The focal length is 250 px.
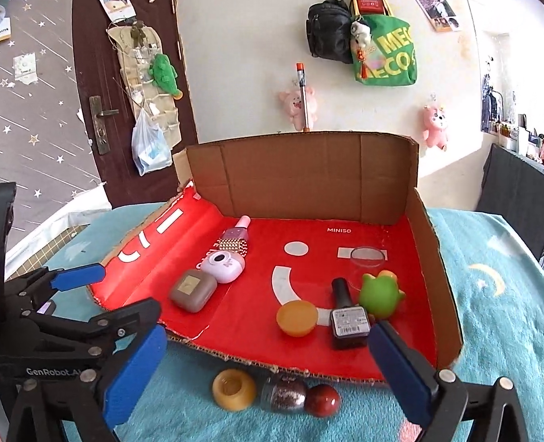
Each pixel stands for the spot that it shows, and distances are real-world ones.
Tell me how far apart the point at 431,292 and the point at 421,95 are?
1.330 m

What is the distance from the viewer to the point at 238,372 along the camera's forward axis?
0.546 ft

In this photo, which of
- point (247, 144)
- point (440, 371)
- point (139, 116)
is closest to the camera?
point (440, 371)

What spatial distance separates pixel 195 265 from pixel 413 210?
30.0cm

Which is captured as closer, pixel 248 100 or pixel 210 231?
pixel 210 231

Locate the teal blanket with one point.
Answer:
[507, 336]

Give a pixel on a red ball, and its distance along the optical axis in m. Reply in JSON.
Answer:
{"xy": [322, 401], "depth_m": 0.134}

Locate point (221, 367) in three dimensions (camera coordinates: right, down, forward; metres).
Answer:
(-0.045, 0.129, 0.187)

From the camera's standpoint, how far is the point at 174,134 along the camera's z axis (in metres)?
1.249

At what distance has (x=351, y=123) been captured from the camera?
124.3 cm

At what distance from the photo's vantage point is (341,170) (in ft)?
1.102

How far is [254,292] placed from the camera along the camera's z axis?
0.264 m

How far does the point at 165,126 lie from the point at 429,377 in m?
1.361

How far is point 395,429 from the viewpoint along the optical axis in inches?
4.51

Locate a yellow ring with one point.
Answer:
(234, 389)

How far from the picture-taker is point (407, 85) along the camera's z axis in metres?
1.037

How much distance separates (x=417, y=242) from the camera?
0.253 metres

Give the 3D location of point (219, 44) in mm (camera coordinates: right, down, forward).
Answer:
(-297, -1065, 1168)

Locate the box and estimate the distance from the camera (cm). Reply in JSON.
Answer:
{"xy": [306, 175], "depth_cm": 35.7}

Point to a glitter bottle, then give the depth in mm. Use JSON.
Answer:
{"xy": [284, 392], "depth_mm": 142}

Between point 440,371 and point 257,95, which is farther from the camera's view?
point 257,95

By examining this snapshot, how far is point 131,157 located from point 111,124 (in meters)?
0.195
